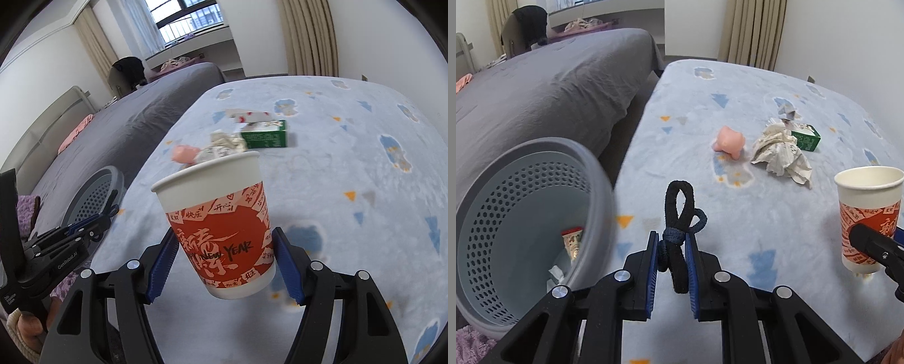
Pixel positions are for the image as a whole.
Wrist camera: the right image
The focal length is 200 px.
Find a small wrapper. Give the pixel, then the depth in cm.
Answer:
(572, 240), 35.2 cm

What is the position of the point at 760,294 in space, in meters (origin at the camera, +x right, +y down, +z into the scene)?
(0.032, 0.044, 0.068)

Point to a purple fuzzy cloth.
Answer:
[466, 352]

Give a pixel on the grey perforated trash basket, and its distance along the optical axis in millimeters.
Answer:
(516, 230), 270 millimeters

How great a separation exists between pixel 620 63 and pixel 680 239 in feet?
2.45

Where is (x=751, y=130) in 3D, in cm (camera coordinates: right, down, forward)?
(10.8, -7.9, 29.0)

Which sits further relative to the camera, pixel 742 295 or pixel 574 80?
pixel 574 80

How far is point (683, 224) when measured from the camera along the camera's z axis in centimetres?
12.4

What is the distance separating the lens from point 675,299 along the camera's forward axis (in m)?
0.14

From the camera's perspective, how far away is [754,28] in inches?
50.39

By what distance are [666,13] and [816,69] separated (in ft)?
4.49

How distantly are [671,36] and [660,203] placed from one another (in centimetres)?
196.0

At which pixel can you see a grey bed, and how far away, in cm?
(523, 103), 32.0 cm

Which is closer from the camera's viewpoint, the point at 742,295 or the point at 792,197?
the point at 742,295

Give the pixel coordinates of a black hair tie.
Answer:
[679,216]

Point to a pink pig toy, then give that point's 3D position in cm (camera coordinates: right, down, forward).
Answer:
(728, 142), at (5.4, -4.4, 21.9)

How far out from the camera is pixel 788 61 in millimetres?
1269

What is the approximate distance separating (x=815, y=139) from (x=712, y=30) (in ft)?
5.93

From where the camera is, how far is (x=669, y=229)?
0.396 ft

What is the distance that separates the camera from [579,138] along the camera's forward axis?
0.48 meters

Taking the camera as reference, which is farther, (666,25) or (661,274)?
(666,25)

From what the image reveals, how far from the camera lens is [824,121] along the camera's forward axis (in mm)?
339

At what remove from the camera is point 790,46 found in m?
1.18
